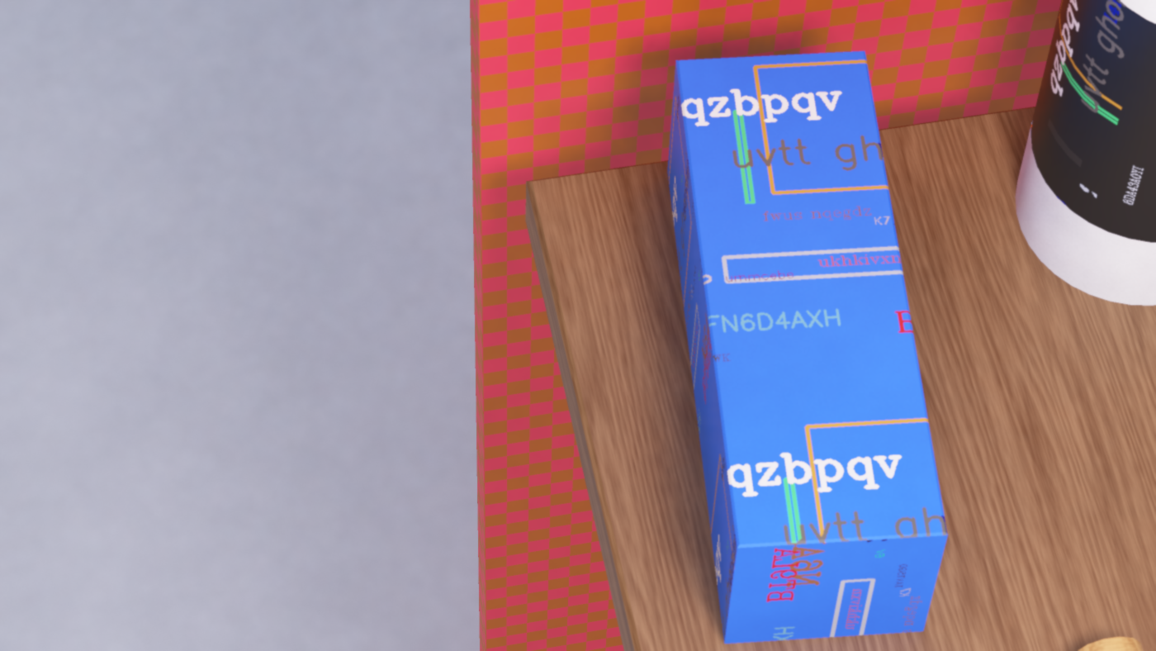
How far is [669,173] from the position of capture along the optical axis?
1117 millimetres

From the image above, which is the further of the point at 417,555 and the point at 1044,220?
the point at 417,555

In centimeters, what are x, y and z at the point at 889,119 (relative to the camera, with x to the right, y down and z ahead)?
(12.8, -8.4, 121.3)

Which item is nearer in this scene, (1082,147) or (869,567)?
(869,567)

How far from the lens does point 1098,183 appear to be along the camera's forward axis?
1.05 meters

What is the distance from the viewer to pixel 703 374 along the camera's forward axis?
1032mm

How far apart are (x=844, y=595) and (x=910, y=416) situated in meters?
0.06

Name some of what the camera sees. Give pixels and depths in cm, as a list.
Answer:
- box (802, 350): 99.9 cm

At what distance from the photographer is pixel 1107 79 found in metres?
1.00

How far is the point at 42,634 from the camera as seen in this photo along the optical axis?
1.92 metres

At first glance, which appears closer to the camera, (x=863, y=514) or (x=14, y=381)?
(x=863, y=514)

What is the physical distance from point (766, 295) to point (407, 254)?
1093 millimetres

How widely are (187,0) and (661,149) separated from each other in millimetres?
1077

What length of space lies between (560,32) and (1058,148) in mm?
197

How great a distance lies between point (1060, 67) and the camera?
1033mm

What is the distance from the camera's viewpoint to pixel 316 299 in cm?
206.6

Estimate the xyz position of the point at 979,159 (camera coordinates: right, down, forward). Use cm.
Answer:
(15.3, -6.4, 113.1)

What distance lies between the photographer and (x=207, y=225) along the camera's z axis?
2.10 meters
